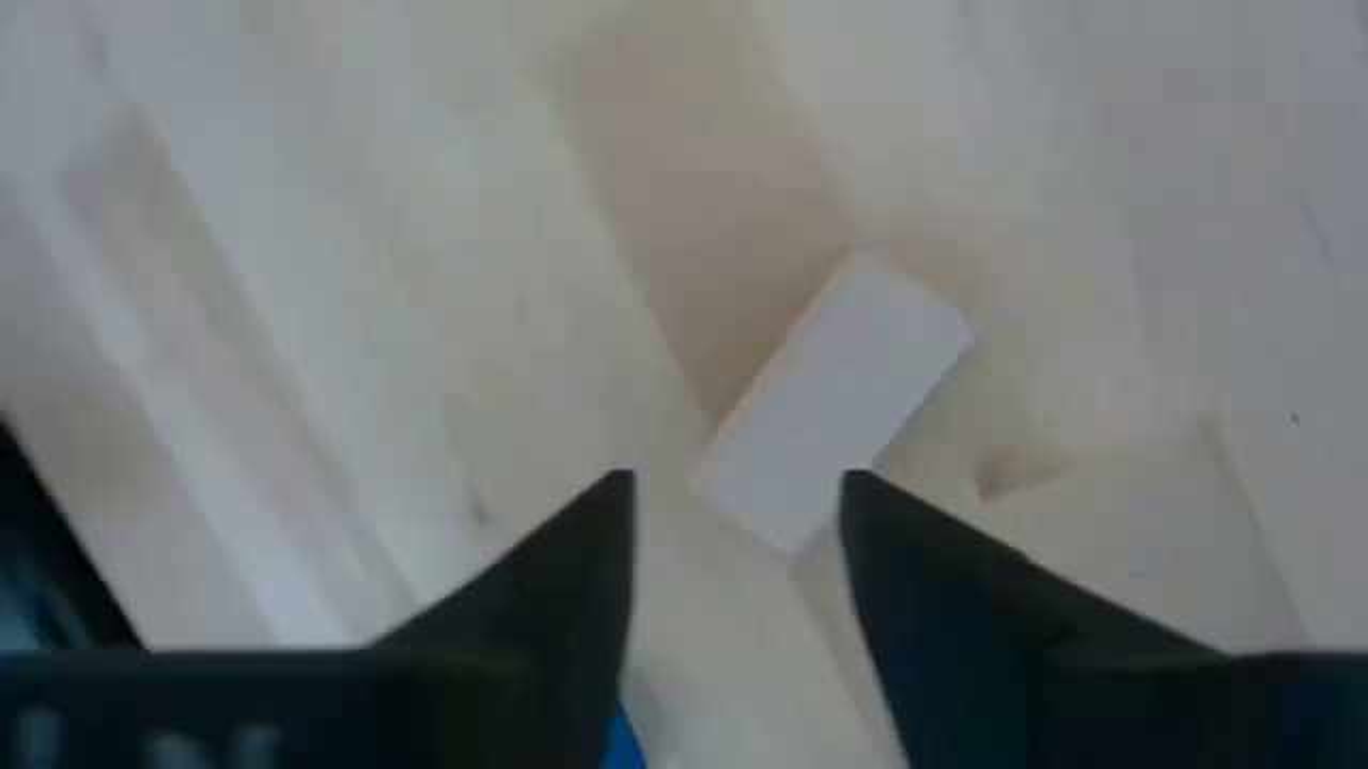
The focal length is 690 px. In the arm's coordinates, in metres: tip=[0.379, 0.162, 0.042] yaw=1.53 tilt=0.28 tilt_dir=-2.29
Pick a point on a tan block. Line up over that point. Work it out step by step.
Tan block: at (832, 400)
Going straight down, the gripper lands at: (776, 428)
Offset right in the image: about 0.012 m
Offset up in the image: about 0.007 m
Image right, in the arm's axes = (cos(yaw), sin(yaw)) = (cos(1.53), sin(1.53)) = (0.041, 0.999)
Image up, in the arm's axes = (-sin(yaw), cos(yaw)) = (-0.999, 0.041)
Move = offset right * image right + offset up * image up = 0.012 * (0.041, 0.999) + 0.007 * (-0.999, 0.041) = (-0.007, 0.012) m
New position = tip + move = (0.379, 0.162) + (-0.007, 0.012) = (0.372, 0.174) m
Length of the move = sqrt((-0.007)^2 + 0.012^2) = 0.014 m
Lined up to begin with (within 0.02 m)? 0.014 < 0.02, so yes
